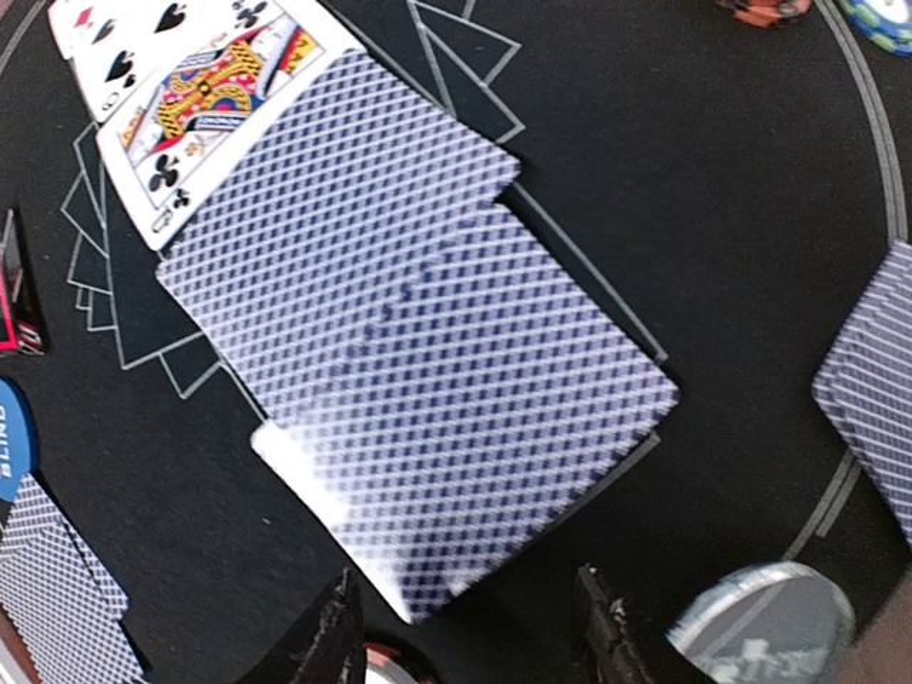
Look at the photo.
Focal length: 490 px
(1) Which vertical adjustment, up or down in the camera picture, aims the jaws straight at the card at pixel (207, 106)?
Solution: The answer is up.
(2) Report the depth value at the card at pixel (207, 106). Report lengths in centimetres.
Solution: Estimated at 12.0 centimeters.
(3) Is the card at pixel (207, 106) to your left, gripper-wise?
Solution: Yes
